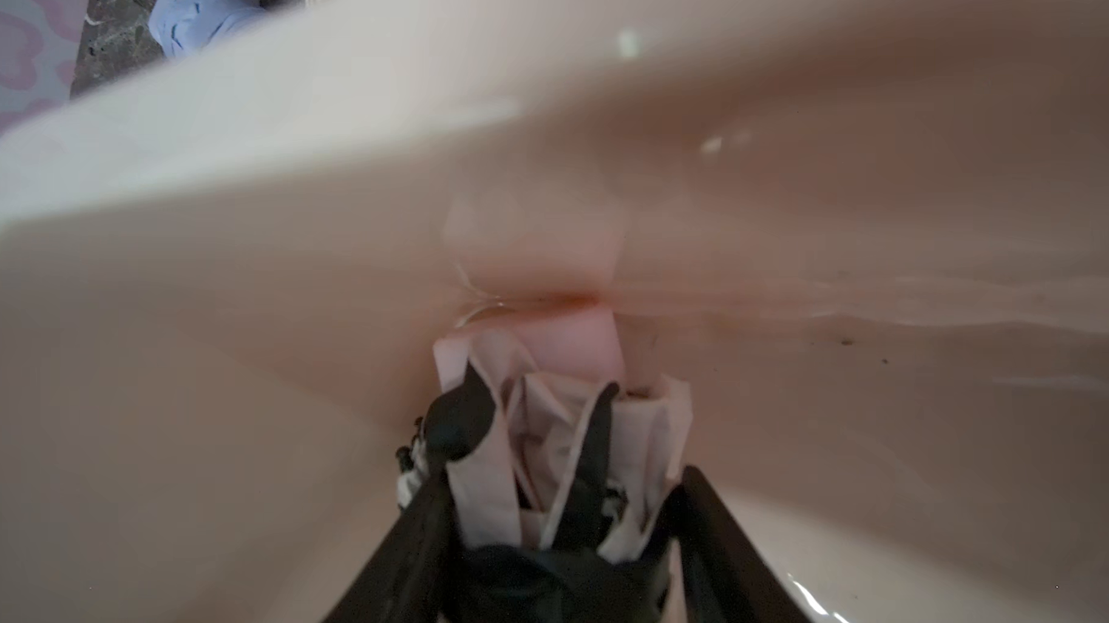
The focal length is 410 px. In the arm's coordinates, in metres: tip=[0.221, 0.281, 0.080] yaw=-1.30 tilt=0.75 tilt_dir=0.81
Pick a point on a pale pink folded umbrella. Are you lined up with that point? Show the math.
Pale pink folded umbrella: pixel (562, 405)
Spot straight below the gripper: (563, 502)
Offset right in the image ≈ 0.004 m
Offset up in the image ≈ 0.022 m
Image right, in the arm's axes = (cos(yaw), sin(yaw)) = (cos(-1.30), sin(-1.30)) = (0.267, -0.964)
Image up, in the arm's axes = (-sin(yaw), cos(yaw)) = (0.964, 0.267)
Move = offset right × image right + offset up × image up = 0.004 × (0.267, -0.964) + 0.022 × (0.964, 0.267) = (0.022, 0.002) m
Goal = tip + move = (0.221, 0.281) + (0.022, 0.002) = (0.243, 0.283) m
Length of the move = √(0.022² + 0.002²) = 0.022 m
Lined up (within 0.02 m)? 0.022 ≥ 0.02, so no
